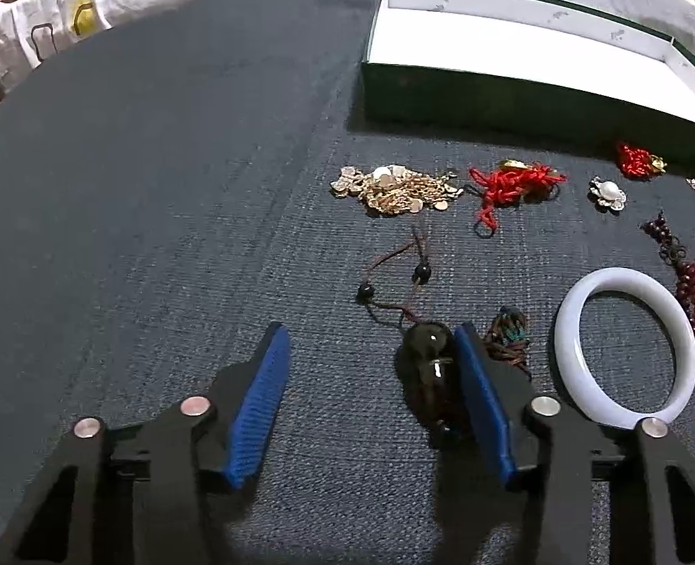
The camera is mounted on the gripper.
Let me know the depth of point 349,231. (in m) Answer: 0.153 m
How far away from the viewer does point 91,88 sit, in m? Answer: 0.249 m
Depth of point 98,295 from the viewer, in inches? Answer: 5.6 in
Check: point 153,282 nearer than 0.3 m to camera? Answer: yes
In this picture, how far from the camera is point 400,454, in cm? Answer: 10.8 cm
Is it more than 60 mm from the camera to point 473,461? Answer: yes
